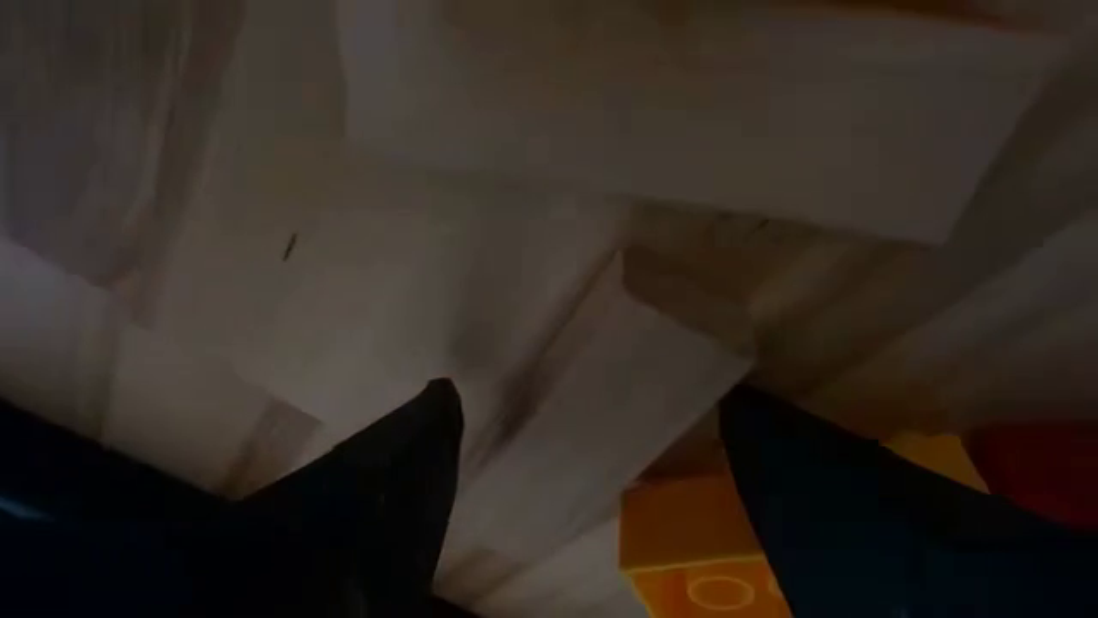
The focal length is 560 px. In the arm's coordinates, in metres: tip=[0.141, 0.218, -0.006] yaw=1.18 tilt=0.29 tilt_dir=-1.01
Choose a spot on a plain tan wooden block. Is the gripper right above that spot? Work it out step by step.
Plain tan wooden block: pixel (591, 412)
Where the gripper would land: (604, 410)
Offset right in the picture: about -0.003 m
Offset up in the picture: about -0.001 m
Picture right, in the arm's axes = (cos(yaw), sin(yaw)) = (cos(1.18), sin(1.18)) = (0.381, 0.925)
Picture up, in the arm's axes = (-sin(yaw), cos(yaw)) = (-0.925, 0.381)
Move = offset right * picture right + offset up * picture up = -0.003 * (0.381, 0.925) + (-0.001) * (-0.925, 0.381) = (0.000, -0.003) m
Goal = tip + move = (0.141, 0.218) + (0.000, -0.003) = (0.141, 0.215) m
Length of the move = sqrt(0.000^2 + (-0.003)^2) = 0.003 m
Lined up (within 0.02 m)? 0.003 < 0.02, so yes
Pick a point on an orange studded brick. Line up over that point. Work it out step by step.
Orange studded brick: pixel (704, 550)
Where the gripper would land: (604, 410)
Offset right in the picture: about 0.021 m
Offset up in the picture: about -0.019 m
Picture right, in the arm's axes = (cos(yaw), sin(yaw)) = (cos(1.18), sin(1.18)) = (0.381, 0.925)
Picture up, in the arm's axes = (-sin(yaw), cos(yaw)) = (-0.925, 0.381)
Move = offset right * picture right + offset up * picture up = 0.021 * (0.381, 0.925) + (-0.019) * (-0.925, 0.381) = (0.026, 0.012) m
Goal = tip + move = (0.141, 0.218) + (0.026, 0.012) = (0.167, 0.230) m
Length of the move = sqrt(0.026^2 + 0.012^2) = 0.029 m
Lined up before the move (within 0.02 m)? 0.029 >= 0.02, so no
